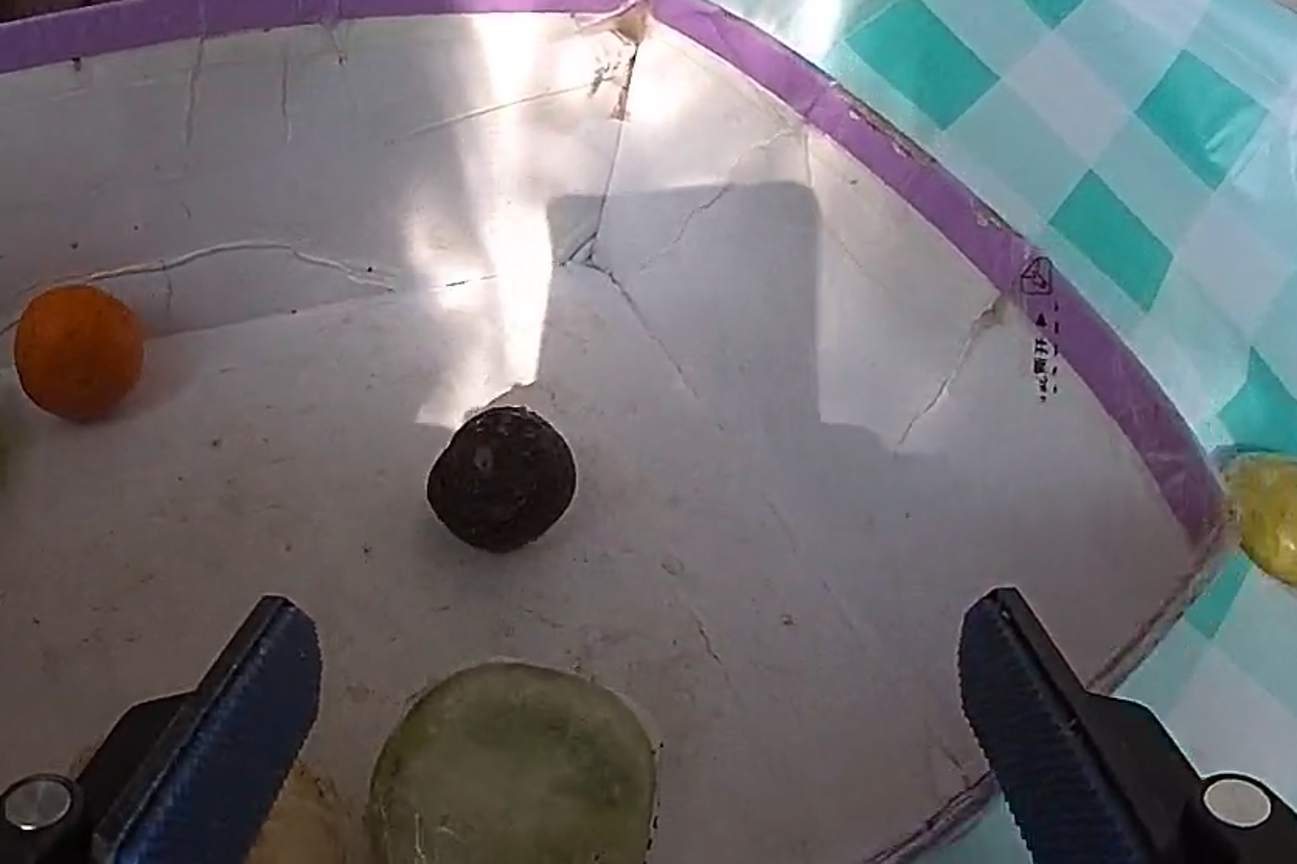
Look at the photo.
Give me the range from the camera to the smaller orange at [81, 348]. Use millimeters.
Approx. 245mm.
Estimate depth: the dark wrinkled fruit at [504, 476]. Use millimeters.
Approx. 253mm.
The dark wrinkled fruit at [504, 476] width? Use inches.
Approx. 1.6in.
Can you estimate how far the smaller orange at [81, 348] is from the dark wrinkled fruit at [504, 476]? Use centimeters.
Approx. 13.2cm.
